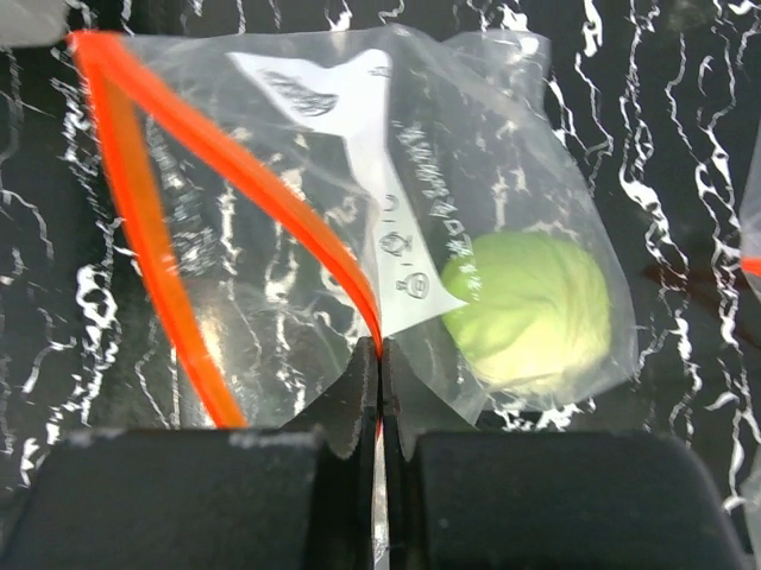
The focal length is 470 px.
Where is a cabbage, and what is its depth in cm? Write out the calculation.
Position in the image: (532, 329)
Edges: (448, 312), (609, 312)
Size in pixels = 609 - 448 = 161 px
Real size ≈ 11.6 cm
Depth = focal length · real size / size in pixels = 470 · 11.6 / 161 = 33.9 cm
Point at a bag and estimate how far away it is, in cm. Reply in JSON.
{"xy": [423, 219], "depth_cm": 32.4}
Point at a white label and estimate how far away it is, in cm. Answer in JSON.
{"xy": [326, 100], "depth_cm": 32.2}
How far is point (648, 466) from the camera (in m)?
0.033
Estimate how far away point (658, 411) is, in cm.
32.9
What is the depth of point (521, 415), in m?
0.327
